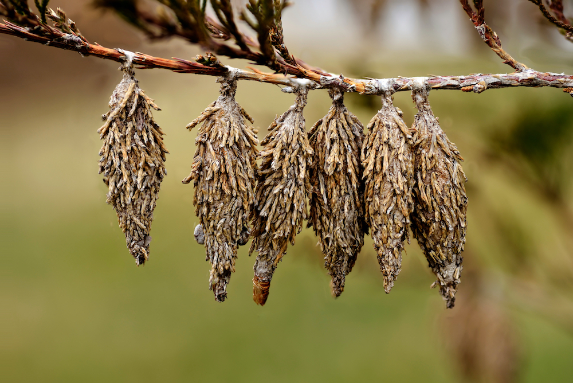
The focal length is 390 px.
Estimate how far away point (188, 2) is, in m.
0.062
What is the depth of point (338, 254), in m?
0.086
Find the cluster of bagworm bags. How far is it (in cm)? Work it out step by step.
Location: (295, 180)
Opposite edges: (101, 163), (464, 206)
Size in pixels = √((464 - 101)² + (206 - 163)²) = 366 px
Actual size ≈ 7.6 cm
Distance from the camera = focal length · actual size / size in pixels = 390 · 7.6 / 366 = 8.1 cm
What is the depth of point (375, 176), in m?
0.081
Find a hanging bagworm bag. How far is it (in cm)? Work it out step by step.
Location: (224, 182)
Opposite edges: (220, 301), (226, 77)
Size in pixels = √((226 - 220)² + (301 - 77)²) = 224 px
Actual size ≈ 4.5 cm
Distance from the camera = focal length · actual size / size in pixels = 390 · 4.5 / 224 = 7.8 cm
